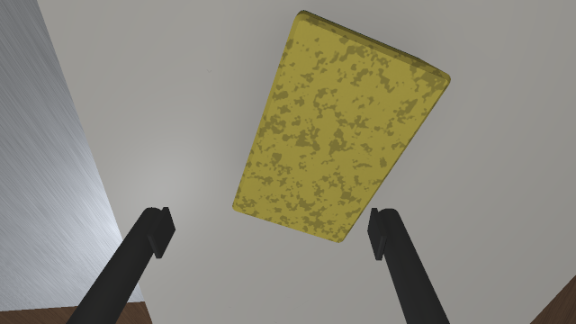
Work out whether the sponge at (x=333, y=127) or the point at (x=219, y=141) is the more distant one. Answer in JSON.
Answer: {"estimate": "point at (x=219, y=141)"}
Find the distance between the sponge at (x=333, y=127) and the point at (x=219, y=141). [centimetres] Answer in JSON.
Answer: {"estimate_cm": 8.1}
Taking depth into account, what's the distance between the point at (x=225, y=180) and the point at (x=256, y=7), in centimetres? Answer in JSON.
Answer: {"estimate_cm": 10.8}
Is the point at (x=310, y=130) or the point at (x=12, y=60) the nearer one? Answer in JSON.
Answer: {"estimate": "point at (x=310, y=130)"}
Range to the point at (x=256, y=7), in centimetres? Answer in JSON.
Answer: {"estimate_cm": 13.4}
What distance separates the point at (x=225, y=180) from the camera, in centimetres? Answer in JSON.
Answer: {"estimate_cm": 18.9}
